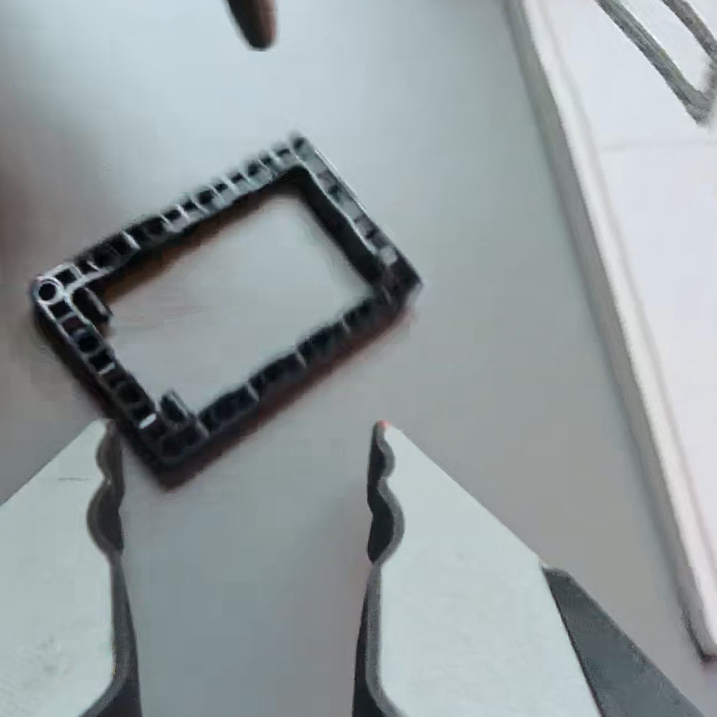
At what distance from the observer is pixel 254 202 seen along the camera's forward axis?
18.4 cm

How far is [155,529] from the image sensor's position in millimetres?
138

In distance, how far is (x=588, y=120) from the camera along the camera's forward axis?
233 millimetres

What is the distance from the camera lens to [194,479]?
0.15 meters

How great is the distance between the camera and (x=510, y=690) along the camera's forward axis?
72 millimetres

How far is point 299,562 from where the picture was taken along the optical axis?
0.15 meters

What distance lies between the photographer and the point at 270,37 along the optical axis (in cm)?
13.6

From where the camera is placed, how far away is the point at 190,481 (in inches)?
5.75

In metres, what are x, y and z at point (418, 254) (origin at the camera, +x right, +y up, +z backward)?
(0.013, 0.026, -0.197)

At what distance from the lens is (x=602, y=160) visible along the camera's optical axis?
22.9cm
